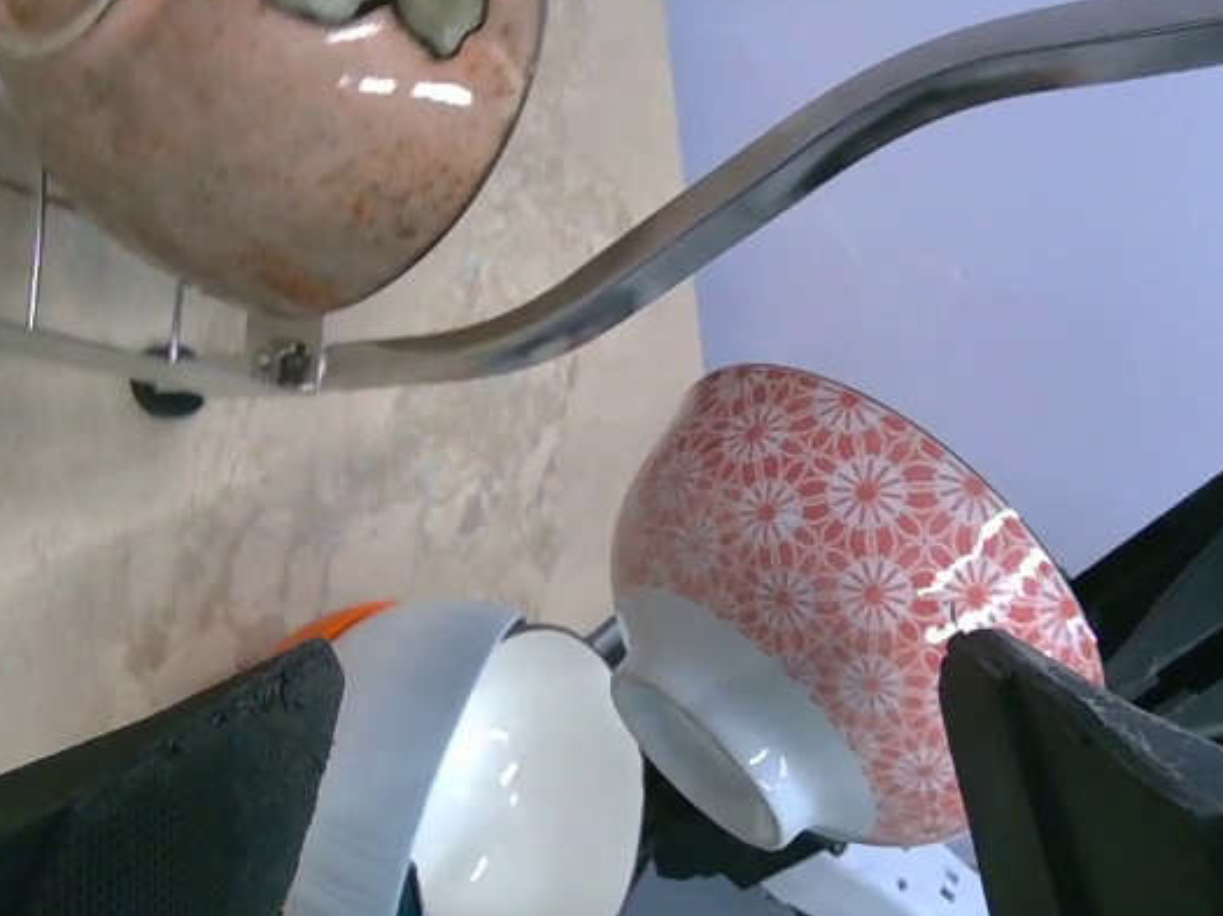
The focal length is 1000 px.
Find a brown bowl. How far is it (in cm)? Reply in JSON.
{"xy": [271, 143], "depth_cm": 18.8}
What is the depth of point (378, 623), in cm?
30.4
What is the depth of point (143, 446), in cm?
30.9
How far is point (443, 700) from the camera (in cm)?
27.6
